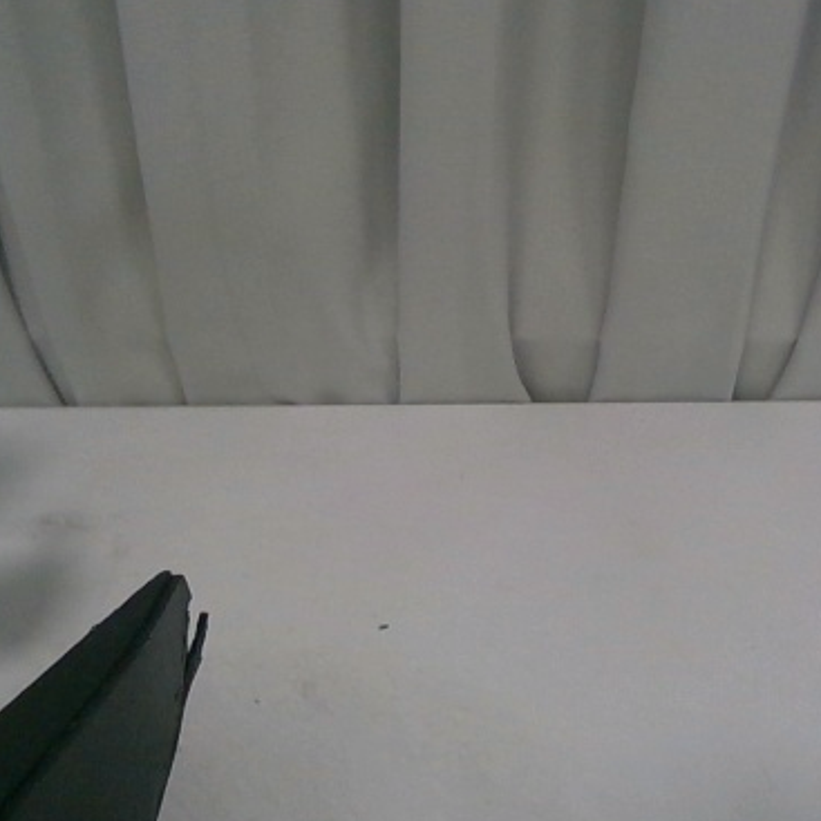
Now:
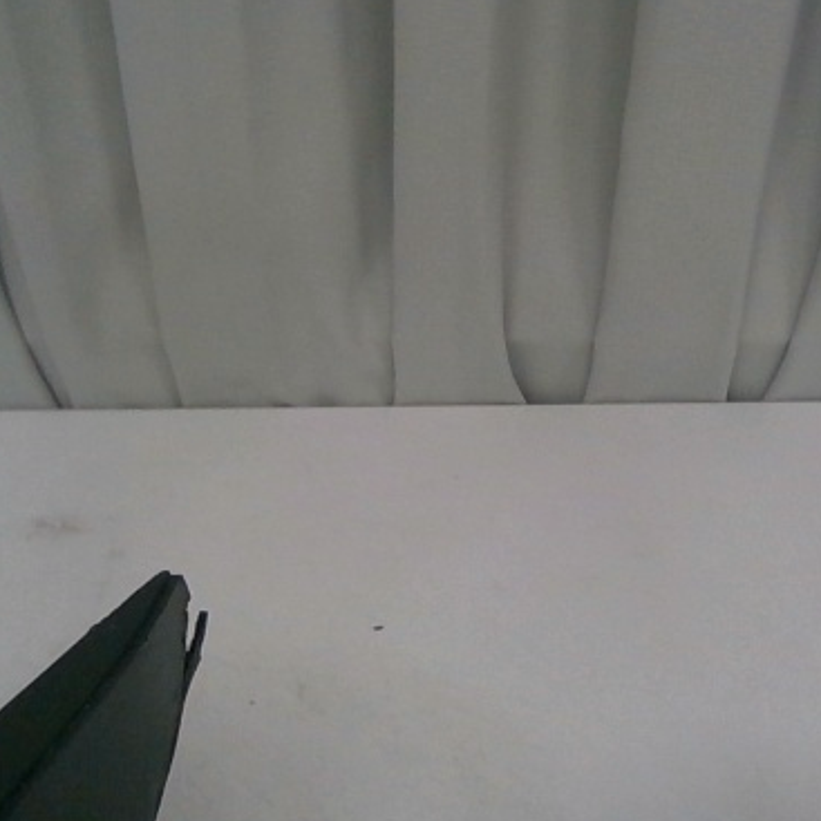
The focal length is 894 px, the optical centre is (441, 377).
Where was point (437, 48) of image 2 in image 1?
[444, 45]
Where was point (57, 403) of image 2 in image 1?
[61, 401]
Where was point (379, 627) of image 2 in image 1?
[384, 626]
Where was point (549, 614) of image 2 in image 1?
[554, 613]
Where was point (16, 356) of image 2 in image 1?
[20, 353]
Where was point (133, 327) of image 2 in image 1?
[137, 324]
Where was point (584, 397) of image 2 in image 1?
[590, 395]
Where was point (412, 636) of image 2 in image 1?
[417, 635]
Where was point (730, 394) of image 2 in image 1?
[736, 393]
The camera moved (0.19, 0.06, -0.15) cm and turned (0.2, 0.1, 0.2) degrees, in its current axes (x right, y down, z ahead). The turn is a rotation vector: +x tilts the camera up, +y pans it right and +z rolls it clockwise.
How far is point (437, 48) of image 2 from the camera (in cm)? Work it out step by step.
Same point in image 1: (444, 45)
Lens distortion: small
Without the rotation = (444, 45) rotated by (-0.2, -0.1, -0.2) degrees = (441, 49)
Parallax in x = 441 - 437 = 4 px, too small to triangulate
Depth ≈ 44.4 cm
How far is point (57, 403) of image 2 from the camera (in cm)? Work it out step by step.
Same point in image 1: (61, 401)
Lens distortion: small
Without the rotation = (61, 401) rotated by (-0.2, -0.1, -0.2) degrees = (59, 405)
Parallax in x = 59 - 57 = 2 px, too small to triangulate
Depth ≈ 61.2 cm
